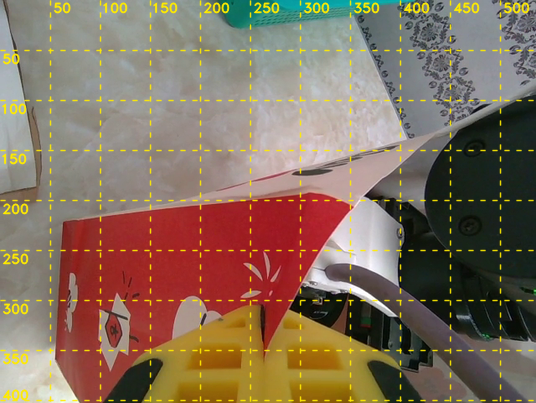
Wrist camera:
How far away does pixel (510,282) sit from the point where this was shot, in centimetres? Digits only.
8.9

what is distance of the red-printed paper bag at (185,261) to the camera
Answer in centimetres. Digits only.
12.8

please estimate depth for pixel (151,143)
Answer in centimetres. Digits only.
34.0

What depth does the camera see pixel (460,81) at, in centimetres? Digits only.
59.6

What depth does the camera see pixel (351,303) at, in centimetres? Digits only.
18.9

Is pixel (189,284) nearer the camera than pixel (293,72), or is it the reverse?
pixel (189,284)

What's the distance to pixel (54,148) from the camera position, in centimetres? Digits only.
28.8

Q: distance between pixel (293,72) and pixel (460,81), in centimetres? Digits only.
34.2

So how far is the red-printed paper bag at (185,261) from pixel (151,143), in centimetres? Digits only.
24.3

